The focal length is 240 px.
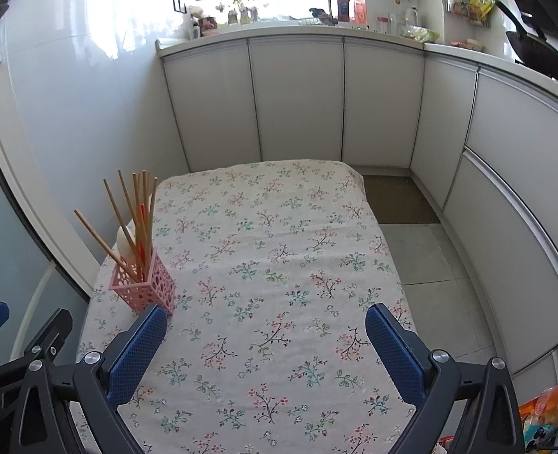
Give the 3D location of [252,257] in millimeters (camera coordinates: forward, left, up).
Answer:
(458, 51, -59)

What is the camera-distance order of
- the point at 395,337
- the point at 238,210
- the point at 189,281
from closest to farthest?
the point at 395,337
the point at 189,281
the point at 238,210

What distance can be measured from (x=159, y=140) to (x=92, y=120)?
411mm

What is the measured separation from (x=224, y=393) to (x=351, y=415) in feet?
0.587

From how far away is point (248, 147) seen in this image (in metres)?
1.129

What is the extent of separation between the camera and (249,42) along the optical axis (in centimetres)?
78.2

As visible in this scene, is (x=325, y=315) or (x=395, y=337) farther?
(x=325, y=315)

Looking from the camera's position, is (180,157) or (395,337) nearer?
(395,337)

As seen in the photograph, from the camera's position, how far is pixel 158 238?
510 millimetres

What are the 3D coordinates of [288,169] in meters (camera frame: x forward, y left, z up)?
(0.672, -0.029, 0.164)

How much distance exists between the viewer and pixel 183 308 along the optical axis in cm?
37.3

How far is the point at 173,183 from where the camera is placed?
27.05 inches

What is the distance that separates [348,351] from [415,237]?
774 millimetres

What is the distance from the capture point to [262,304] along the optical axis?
37.7cm

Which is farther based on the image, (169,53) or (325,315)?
(169,53)

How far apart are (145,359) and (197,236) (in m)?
0.449

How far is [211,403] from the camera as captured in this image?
0.837 feet

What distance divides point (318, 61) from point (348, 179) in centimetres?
61.2

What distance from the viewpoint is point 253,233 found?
0.508 metres

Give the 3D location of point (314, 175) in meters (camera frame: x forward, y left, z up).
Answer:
(0.652, -0.101, 0.143)

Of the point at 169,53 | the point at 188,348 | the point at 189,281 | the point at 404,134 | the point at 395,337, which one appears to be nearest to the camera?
the point at 395,337

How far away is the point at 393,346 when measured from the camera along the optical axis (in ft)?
0.259

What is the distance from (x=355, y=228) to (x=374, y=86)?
79.8cm
